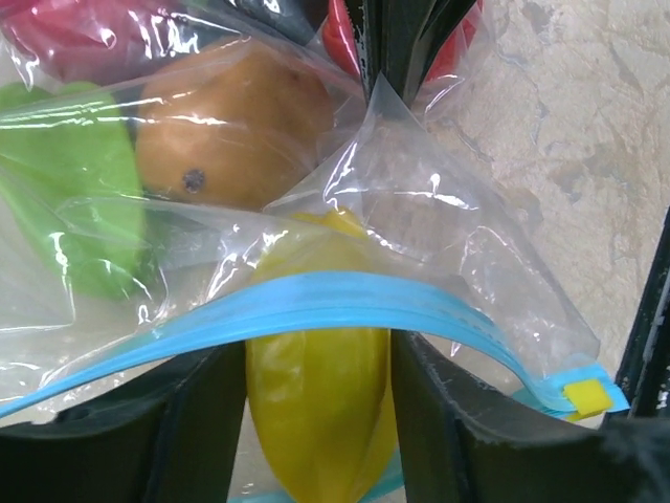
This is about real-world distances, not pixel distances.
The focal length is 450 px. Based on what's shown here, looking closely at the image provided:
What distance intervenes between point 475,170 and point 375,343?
128mm

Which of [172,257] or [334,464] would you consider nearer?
[334,464]

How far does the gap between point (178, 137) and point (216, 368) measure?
7.7 cm

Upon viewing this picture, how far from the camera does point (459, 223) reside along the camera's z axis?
0.657ft

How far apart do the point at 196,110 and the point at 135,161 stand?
0.083ft

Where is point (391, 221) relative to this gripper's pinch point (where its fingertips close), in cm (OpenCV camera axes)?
(2.9, -3.8, 4.6)

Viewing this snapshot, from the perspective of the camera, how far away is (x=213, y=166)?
14.9 centimetres

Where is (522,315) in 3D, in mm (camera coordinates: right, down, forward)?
(79, 27, 187)

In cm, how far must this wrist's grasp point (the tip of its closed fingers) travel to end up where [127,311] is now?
7.5

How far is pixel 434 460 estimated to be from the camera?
7.5cm

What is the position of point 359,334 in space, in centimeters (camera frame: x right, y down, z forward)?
(0.6, 2.1, 11.3)

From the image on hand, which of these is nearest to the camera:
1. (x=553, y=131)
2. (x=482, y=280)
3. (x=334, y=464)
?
(x=334, y=464)

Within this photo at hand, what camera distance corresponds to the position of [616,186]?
0.688ft

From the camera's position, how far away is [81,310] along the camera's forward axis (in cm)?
17.5

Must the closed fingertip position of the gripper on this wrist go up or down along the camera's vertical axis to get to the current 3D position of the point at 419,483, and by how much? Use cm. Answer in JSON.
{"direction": "down", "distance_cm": 2.2}

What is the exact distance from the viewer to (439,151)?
21.3 cm

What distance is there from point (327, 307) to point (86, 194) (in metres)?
0.10

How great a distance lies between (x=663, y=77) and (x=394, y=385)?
9.09 inches

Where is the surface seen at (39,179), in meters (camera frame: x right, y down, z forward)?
(-0.094, -0.023, 0.144)

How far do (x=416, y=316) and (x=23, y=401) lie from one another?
0.468ft

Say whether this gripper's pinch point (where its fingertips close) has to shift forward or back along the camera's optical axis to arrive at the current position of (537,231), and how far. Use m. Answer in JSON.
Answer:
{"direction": "forward", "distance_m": 0.053}

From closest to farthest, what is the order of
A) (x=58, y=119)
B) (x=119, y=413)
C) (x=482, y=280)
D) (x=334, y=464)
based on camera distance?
(x=119, y=413) < (x=334, y=464) < (x=58, y=119) < (x=482, y=280)

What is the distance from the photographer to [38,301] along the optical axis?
0.585ft

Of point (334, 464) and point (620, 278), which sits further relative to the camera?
point (620, 278)

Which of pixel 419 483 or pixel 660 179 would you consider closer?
pixel 419 483

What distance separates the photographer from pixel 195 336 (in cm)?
10.2

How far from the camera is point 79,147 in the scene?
5.73 inches
